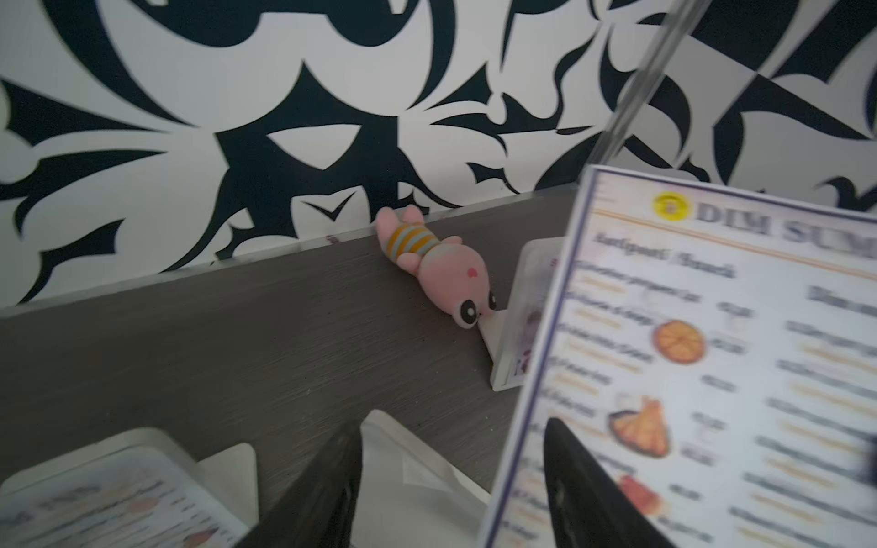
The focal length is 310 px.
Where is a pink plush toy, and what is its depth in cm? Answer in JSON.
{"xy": [449, 269], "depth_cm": 41.7}
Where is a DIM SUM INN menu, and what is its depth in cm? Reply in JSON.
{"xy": [705, 352], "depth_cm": 12.7}
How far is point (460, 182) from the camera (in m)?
0.603
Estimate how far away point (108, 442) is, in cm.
15.8
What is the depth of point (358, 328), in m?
0.436
